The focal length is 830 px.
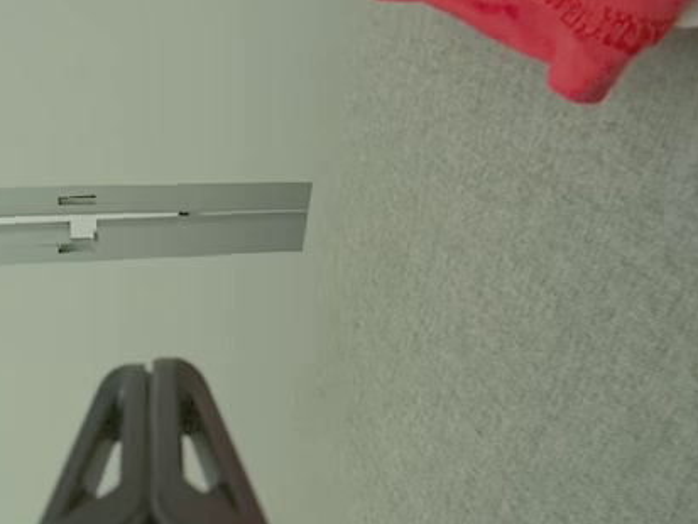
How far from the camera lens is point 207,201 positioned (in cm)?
79.6

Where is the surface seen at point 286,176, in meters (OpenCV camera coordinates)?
(-0.060, -0.081, 0.807)

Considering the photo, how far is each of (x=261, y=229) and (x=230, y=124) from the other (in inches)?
4.49

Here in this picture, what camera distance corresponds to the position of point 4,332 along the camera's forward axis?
0.797 m

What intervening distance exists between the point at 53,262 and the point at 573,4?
26.90 inches

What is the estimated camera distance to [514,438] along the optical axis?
0.250 meters

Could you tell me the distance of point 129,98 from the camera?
0.726 m

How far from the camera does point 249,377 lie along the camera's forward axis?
0.907m

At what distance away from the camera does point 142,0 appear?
2.271ft

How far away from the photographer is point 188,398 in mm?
96

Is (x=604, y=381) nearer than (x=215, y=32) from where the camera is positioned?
Yes

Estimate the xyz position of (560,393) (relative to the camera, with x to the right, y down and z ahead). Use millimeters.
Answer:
(52, 34, 231)

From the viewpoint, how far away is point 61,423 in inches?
33.43

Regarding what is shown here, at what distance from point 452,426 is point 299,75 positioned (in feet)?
1.745

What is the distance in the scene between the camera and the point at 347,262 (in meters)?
0.378

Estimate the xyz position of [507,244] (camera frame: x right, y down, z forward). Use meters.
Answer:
(0.042, -0.005, 0.254)

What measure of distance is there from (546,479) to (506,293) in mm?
52

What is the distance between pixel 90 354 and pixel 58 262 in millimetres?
112

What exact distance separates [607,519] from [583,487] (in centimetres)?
1.0
